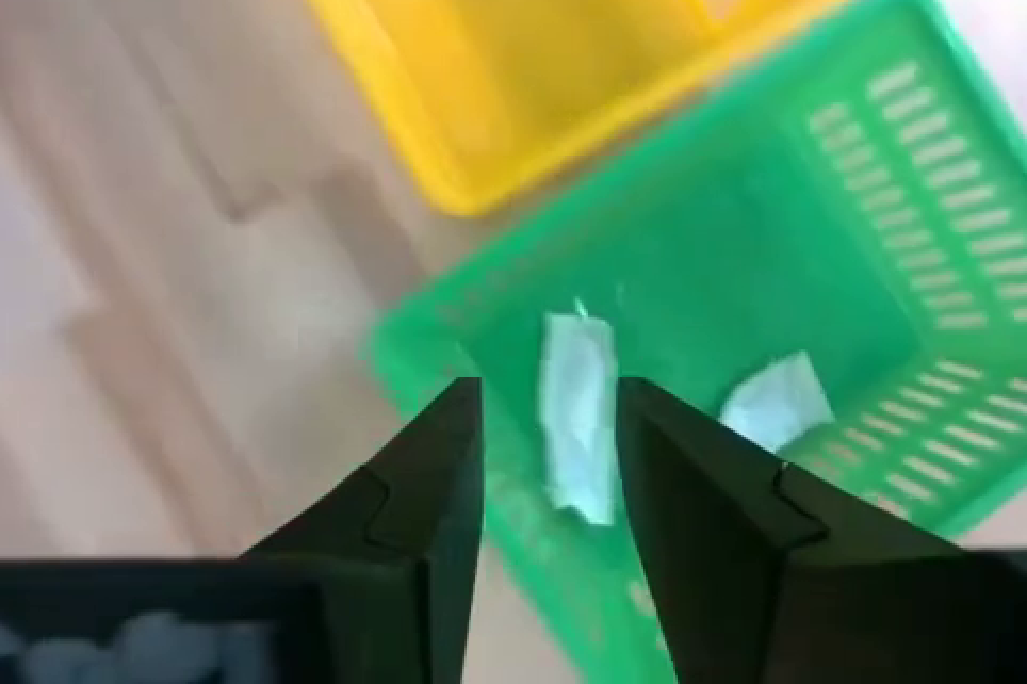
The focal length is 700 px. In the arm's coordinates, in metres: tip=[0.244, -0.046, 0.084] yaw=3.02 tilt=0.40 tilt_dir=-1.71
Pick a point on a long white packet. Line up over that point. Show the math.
Long white packet: at (576, 429)
Spot straight below the gripper: (533, 374)
Error right in the image ≈ 0.013 m
Error up in the image ≈ -0.016 m
Image right, in the arm's axes = (cos(yaw), sin(yaw)) = (cos(3.02), sin(3.02)) = (-0.993, 0.121)
Image up, in the arm's axes = (-sin(yaw), cos(yaw)) = (-0.121, -0.993)
Move = error right · image right + error up · image up = 0.013 · (-0.993, 0.121) + (-0.016) · (-0.121, -0.993) = (-0.011, 0.017) m
Target = tip + move = (0.244, -0.046) + (-0.011, 0.017) = (0.233, -0.029) m
Length of the move = √((-0.011)² + 0.017²) = 0.02025 m
Lined up before the move (within 0.02 m)? 0.02025 ≥ 0.02, so no
